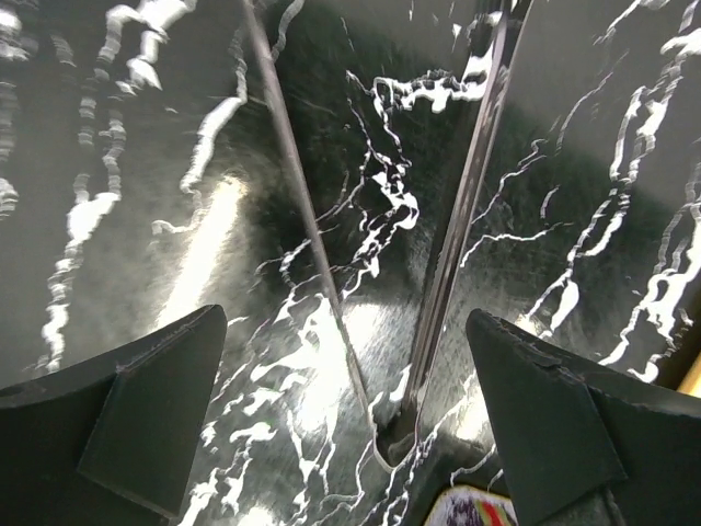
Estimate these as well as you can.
Input: How far is the spot at (287, 250) from me, looking through this camera? Tell me briefly.
Output: 20.9 centimeters from the camera.
Input: Estimate the true distance between the spot at (72, 433) and the spot at (463, 446). Tell me briefly.
Output: ~21.5 centimeters
Input: what's the real distance the spot at (673, 176) to the spot at (4, 265)
Tell me briefly.
Output: I'd say 33.3 centimeters.
Input: Does the spot at (463, 446) lie beyond 50 centimeters of the camera? Write 1 for yes and 0 for no.
Output: 0
Input: I need to know if the spot at (72, 433) is closer than 3 centimeters to the camera. Write 1 for yes and 0 for no.
Output: 0
Input: Depth estimate for the spot at (4, 265), please. Tell me briefly.
Output: 19.9 centimeters, roughly.
Input: Calculate the distance from the spot at (287, 250) to the spot at (410, 151). Tell me briefly.
Output: Straight line: 7.6 centimeters.
